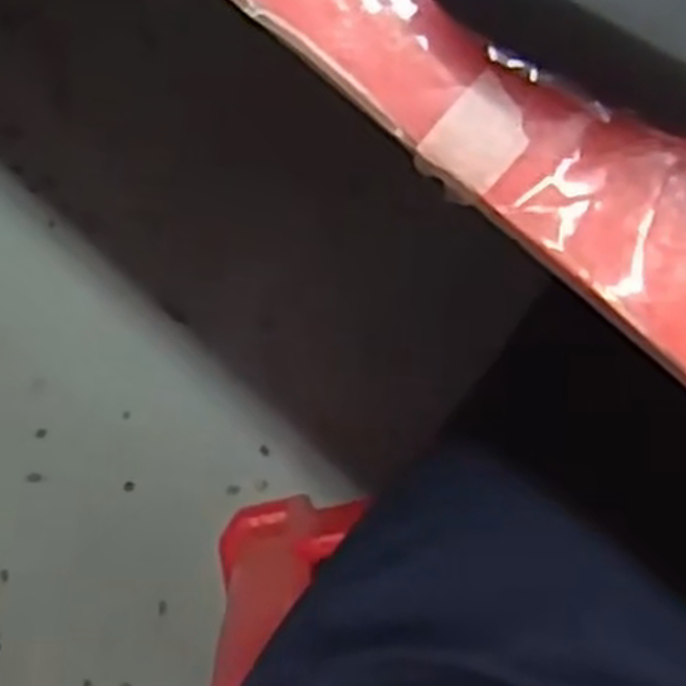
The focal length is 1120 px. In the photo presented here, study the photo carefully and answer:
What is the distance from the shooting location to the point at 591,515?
455 millimetres

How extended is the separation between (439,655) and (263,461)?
22.34 inches

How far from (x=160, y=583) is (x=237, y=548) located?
7.5cm

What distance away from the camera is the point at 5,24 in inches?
39.44

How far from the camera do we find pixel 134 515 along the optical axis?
0.993 m

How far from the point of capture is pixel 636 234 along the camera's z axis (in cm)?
25.7

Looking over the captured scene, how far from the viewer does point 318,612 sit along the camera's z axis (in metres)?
0.472

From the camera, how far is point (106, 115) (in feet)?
3.266

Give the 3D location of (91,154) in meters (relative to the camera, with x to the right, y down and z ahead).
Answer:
(-0.228, -0.171, 1.005)

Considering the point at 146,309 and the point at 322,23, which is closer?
the point at 322,23

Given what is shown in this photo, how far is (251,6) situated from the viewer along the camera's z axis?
0.873ft

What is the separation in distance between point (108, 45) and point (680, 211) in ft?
2.672

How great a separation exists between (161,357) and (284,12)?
2.422ft

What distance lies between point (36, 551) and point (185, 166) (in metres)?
0.363

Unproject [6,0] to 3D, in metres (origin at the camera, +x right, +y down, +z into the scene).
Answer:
(-0.306, -0.311, 0.997)

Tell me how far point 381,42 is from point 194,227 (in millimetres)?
741

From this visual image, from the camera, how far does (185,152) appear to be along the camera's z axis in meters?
0.979

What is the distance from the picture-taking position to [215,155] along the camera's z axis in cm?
97.3

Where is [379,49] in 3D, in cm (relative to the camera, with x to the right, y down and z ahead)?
(0.9, -7.0, 26.5)

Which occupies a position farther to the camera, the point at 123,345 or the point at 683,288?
the point at 123,345
